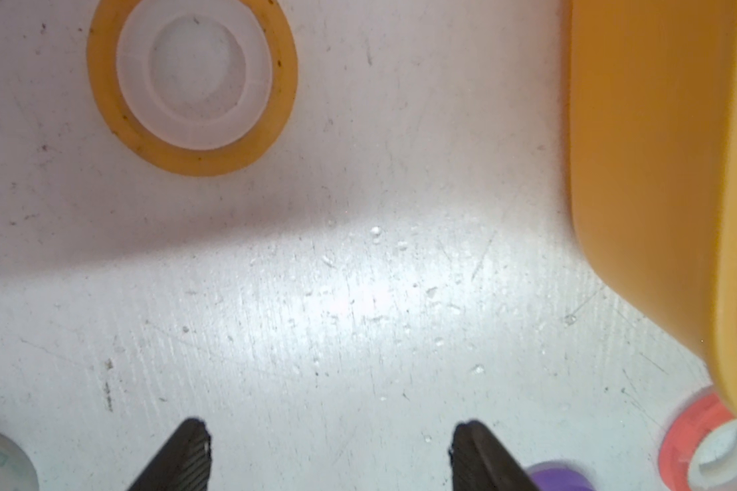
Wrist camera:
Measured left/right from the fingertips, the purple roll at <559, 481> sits 9.3 centimetres right.
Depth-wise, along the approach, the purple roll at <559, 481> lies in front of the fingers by 4.9 centimetres.
